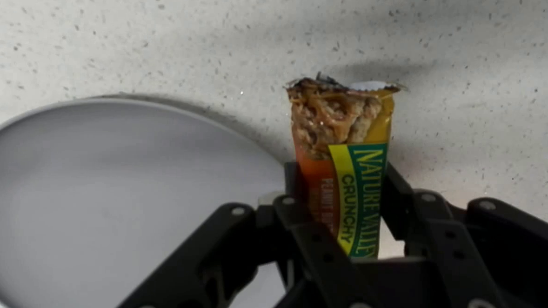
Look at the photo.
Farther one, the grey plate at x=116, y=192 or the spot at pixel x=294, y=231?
grey plate at x=116, y=192

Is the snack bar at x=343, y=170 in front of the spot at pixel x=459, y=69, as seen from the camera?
Yes.

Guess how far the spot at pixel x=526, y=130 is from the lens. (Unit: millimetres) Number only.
230

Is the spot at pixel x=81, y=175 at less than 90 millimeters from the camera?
No.

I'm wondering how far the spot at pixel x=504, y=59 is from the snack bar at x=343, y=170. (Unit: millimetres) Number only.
139

